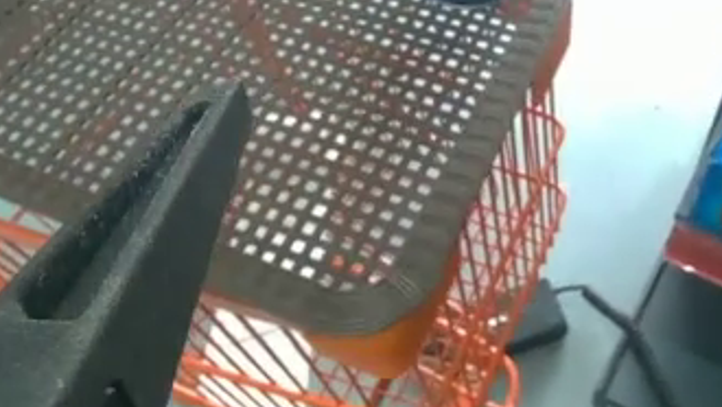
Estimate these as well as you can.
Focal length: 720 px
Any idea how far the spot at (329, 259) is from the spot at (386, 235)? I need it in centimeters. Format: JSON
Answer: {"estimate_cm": 3.1}
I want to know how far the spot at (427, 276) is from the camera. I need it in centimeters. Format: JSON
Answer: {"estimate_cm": 27.4}
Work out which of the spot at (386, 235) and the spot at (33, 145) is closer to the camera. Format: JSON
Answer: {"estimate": "spot at (386, 235)"}
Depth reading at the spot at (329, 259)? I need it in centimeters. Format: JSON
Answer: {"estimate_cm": 36.3}
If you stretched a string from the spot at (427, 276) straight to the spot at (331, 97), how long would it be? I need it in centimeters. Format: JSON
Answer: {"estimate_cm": 17.6}
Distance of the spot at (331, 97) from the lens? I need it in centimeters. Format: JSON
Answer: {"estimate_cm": 41.9}
